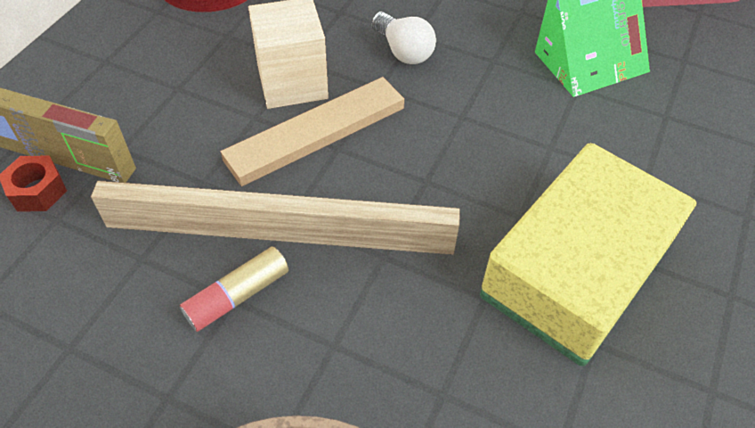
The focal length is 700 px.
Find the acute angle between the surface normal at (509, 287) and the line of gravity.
about 90°
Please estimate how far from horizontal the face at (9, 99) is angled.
about 0°
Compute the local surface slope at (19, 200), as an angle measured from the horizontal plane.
about 89°
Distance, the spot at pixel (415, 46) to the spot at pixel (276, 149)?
about 10 centimeters
